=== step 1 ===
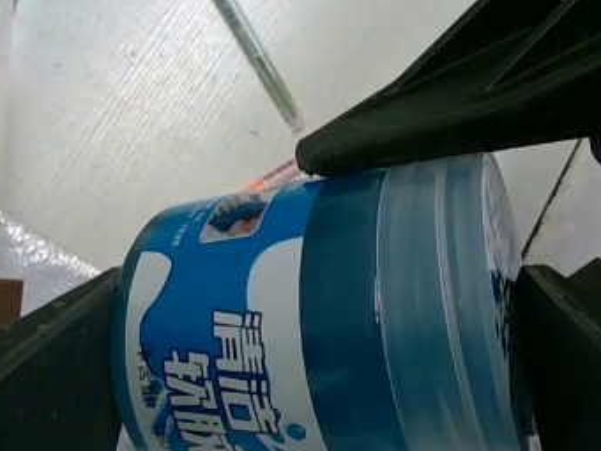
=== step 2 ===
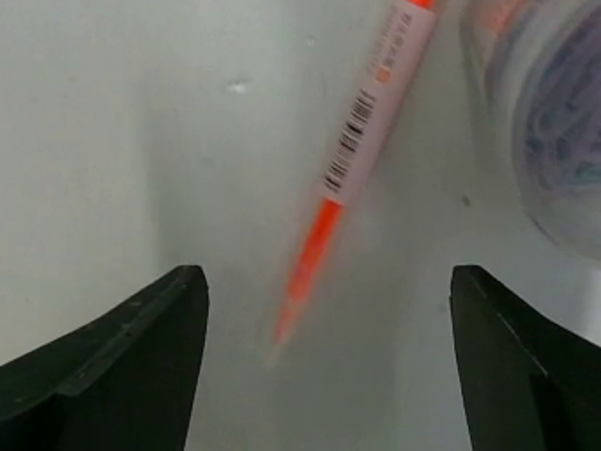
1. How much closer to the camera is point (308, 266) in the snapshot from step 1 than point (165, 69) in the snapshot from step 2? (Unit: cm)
4 cm
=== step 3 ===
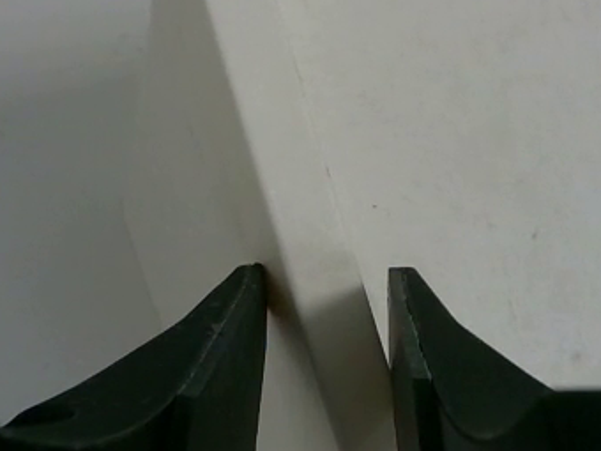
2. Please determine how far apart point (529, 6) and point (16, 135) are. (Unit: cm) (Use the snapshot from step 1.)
Roughly 33 cm
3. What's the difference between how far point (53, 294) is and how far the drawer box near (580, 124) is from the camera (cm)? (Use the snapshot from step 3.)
Roughly 17 cm
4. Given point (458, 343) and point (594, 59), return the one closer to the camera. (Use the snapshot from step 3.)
Point (458, 343)
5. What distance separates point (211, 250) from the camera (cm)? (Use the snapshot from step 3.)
Roughly 16 cm
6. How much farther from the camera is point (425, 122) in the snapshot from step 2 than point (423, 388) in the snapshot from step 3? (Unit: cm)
7 cm
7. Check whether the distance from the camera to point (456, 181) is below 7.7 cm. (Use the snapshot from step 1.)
No
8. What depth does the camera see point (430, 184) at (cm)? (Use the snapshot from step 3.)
Roughly 18 cm
